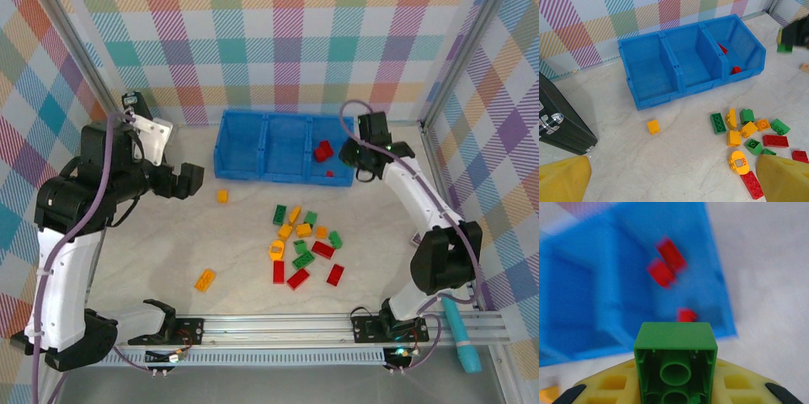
Which is the closer of the two, the surface at <777, 40> or the black case at <564, 122>? Answer in JSON.
=> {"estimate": "black case at <564, 122>"}
Taking depth into account, what's the distance between the black case at <564, 122> and the surface at <777, 40>? Report lengths in centimetres. Answer in JSON.
=> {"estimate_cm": 52.7}
Estimate how far from the lens the surface at <720, 82> is. Report lengths in centimetres. Answer in JSON.
=> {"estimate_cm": 55.2}
What's the depth of the surface at <754, 56> in this frame? Report lengths in centimetres. Answer in JSON.
=> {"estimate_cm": 58.8}
